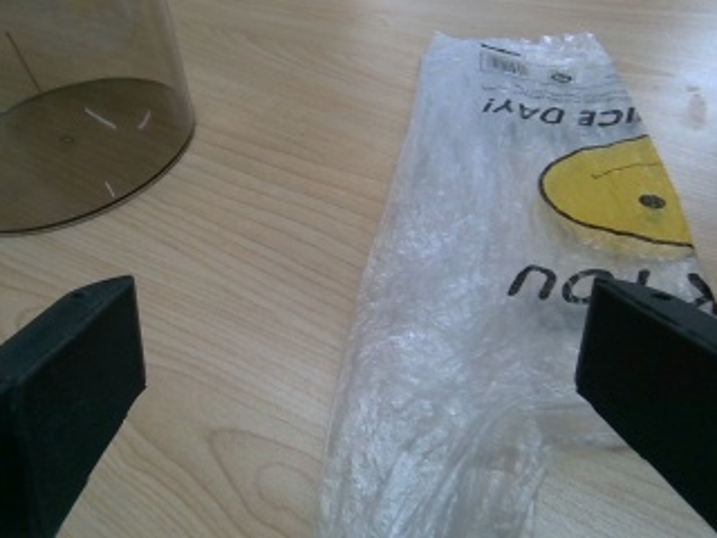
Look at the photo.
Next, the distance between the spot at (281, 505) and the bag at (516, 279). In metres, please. 0.110 m
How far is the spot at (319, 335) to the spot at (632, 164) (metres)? 0.154 m
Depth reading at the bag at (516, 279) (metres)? 0.180 m
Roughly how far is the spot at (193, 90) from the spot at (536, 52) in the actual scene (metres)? 0.207 m
